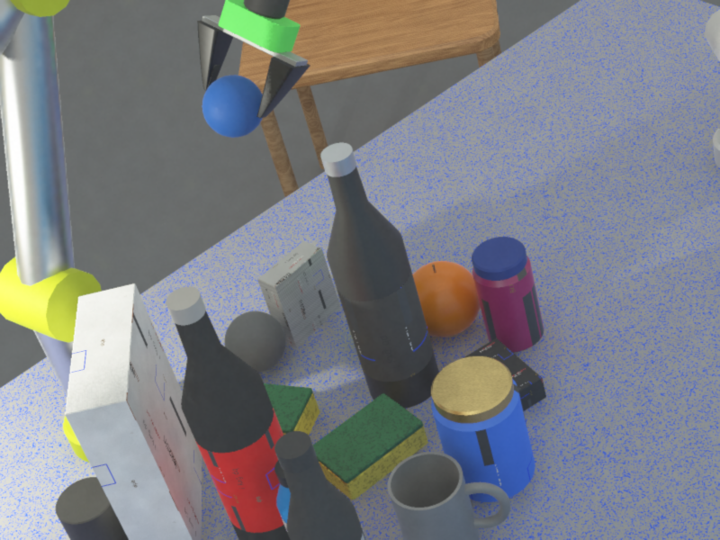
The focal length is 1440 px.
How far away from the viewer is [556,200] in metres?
1.693

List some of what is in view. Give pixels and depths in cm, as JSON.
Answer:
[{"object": "bottle", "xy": [229, 421], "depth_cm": 125.8}]

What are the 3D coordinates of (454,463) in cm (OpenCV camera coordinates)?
(8.5, 17.5, 130.3)

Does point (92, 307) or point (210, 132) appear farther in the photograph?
point (210, 132)

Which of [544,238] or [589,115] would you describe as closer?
[544,238]

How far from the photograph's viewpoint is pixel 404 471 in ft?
4.332

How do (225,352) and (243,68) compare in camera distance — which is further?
(243,68)

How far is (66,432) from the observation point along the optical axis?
153.0cm

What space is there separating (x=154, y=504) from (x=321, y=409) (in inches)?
9.43

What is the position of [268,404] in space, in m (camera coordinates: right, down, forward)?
(-0.082, 0.120, 1.292)

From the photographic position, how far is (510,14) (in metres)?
3.255

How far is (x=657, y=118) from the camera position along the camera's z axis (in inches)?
69.69

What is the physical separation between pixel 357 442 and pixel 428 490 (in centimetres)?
10.5

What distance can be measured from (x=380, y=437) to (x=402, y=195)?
1.429ft

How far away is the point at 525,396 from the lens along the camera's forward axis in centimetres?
143.4

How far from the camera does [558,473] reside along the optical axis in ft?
4.502

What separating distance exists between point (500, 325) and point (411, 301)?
11.6cm

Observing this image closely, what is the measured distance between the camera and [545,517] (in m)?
1.335
